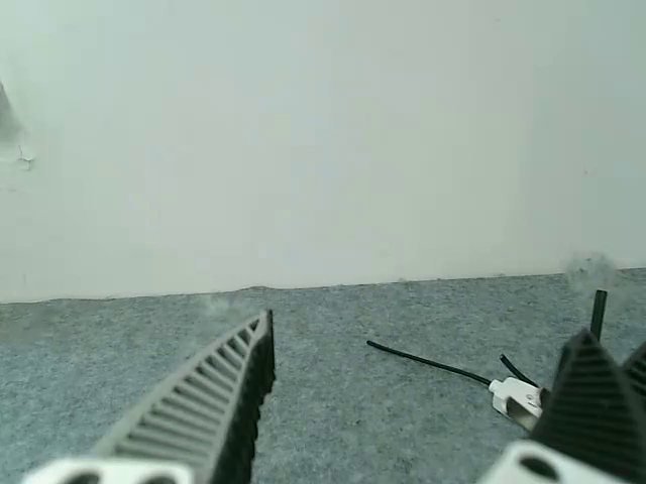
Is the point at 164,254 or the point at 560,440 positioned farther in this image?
the point at 164,254

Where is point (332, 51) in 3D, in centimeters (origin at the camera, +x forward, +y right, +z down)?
(47.0, 1.2, -19.6)

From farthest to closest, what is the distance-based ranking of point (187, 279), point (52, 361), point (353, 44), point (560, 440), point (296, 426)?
point (187, 279) > point (52, 361) > point (353, 44) > point (296, 426) > point (560, 440)

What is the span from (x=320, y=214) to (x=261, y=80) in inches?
6.45

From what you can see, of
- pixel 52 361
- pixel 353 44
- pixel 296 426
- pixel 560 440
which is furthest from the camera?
pixel 52 361

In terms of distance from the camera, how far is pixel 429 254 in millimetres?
569

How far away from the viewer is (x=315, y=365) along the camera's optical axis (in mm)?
455

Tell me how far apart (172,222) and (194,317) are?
0.388 feet

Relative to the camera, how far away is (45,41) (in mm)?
464

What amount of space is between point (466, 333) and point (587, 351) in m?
0.40

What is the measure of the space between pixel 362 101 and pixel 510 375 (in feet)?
1.02

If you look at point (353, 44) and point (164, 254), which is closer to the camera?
point (353, 44)

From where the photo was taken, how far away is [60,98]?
19.21 inches

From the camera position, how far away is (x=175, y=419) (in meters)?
0.08

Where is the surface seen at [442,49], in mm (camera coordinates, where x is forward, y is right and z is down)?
(470, 125, -198)

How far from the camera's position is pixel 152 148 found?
1.681ft

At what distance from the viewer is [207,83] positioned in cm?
48.3

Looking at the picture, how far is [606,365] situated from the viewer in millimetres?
95

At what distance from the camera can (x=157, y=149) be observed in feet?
1.68

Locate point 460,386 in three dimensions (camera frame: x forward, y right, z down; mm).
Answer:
(410, 126, 129)

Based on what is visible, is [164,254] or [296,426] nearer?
[296,426]

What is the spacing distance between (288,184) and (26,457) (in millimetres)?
359

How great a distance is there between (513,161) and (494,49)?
0.12m
